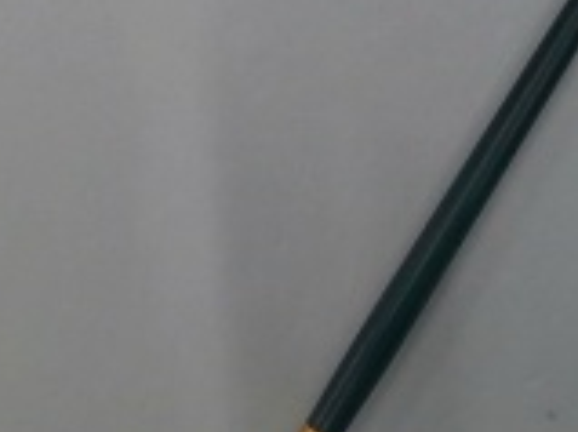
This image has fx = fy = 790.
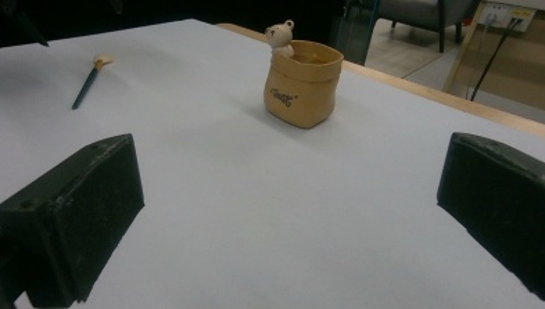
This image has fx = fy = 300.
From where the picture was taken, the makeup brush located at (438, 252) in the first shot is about 153 mm away.
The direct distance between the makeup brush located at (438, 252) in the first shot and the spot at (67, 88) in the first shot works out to 86 mm.
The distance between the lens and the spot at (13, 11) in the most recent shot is 323 mm.
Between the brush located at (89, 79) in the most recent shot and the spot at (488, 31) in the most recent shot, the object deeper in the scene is the spot at (488, 31) in the most recent shot.
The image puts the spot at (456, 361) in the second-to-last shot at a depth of 158 mm.
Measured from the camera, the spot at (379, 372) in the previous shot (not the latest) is 157 mm away.
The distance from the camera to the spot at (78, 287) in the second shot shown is 60 mm.
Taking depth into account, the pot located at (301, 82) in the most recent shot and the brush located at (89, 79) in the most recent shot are 297 mm apart.
